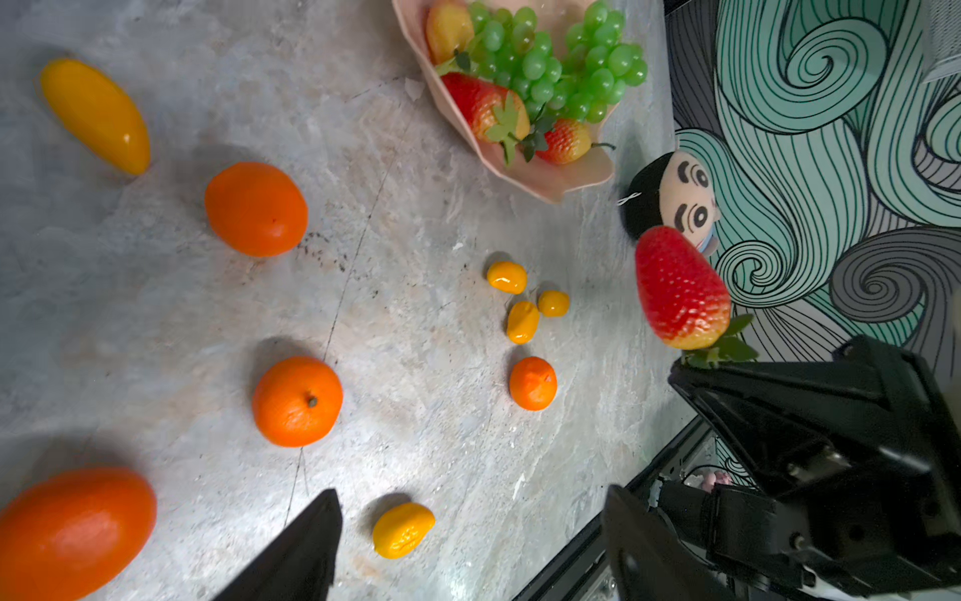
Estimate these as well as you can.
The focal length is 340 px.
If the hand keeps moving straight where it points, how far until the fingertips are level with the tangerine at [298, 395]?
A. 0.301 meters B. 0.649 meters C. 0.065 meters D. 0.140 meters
C

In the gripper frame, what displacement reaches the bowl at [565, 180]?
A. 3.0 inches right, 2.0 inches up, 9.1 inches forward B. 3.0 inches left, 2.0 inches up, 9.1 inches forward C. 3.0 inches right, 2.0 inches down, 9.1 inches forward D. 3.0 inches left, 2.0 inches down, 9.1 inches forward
A

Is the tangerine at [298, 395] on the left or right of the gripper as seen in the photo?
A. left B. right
A

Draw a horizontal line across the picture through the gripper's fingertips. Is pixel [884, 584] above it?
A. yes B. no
B

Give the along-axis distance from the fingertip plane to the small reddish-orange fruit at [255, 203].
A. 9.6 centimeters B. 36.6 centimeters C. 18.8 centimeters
A

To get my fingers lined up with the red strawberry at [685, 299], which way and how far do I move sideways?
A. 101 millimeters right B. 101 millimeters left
A

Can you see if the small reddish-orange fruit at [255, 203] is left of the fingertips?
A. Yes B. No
A

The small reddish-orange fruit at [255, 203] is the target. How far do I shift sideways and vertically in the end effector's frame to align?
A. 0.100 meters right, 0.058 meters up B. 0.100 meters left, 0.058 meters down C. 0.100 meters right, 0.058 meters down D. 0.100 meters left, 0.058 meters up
D

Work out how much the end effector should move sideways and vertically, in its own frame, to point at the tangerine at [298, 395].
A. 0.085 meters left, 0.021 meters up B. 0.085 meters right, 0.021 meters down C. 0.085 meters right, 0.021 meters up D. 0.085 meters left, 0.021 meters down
D

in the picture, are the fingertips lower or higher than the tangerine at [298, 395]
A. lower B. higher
A

